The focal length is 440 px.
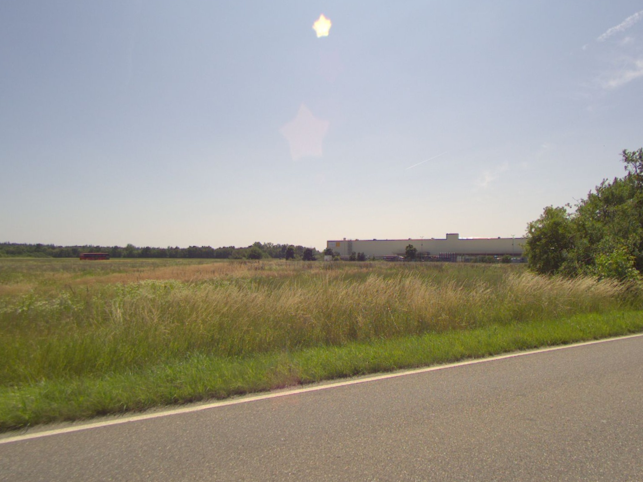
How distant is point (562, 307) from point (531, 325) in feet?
14.1

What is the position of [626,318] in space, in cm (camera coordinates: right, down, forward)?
(683, 166, 1006)

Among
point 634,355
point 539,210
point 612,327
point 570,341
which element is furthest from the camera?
point 539,210

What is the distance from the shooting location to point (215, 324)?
811cm

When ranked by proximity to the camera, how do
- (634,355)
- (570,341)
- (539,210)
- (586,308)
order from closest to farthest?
(634,355)
(570,341)
(586,308)
(539,210)

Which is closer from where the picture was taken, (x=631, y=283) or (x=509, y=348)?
(x=509, y=348)

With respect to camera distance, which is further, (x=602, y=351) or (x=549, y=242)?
(x=549, y=242)

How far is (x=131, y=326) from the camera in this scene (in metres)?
7.93

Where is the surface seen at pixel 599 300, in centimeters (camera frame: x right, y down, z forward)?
(818, 169, 1323)

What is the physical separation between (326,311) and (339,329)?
0.52 m

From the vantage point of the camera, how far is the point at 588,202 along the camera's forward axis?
23241 millimetres

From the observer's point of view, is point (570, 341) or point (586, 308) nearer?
point (570, 341)

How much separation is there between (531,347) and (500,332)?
2.66ft

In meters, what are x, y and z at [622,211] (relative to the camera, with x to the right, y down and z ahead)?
(11.99, -1.15, 18.01)

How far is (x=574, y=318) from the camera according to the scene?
973cm

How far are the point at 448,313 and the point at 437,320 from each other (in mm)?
382

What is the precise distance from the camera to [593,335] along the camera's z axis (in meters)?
8.68

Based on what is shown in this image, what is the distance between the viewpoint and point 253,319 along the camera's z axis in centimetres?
775

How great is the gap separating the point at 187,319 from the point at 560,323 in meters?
7.43

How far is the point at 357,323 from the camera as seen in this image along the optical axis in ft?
29.8

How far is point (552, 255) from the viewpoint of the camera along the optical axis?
24.7 meters

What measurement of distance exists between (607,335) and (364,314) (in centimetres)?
472

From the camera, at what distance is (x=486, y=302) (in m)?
11.5
